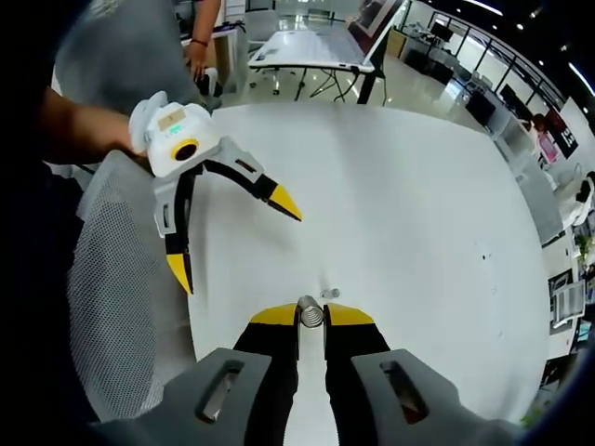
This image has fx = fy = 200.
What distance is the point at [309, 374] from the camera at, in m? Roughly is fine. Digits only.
0.21

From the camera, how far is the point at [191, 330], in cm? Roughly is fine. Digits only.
22

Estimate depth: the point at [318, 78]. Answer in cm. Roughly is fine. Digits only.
202

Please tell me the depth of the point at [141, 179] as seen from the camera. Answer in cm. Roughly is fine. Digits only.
21

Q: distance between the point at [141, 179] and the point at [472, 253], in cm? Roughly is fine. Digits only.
63

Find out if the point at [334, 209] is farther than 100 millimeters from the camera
yes

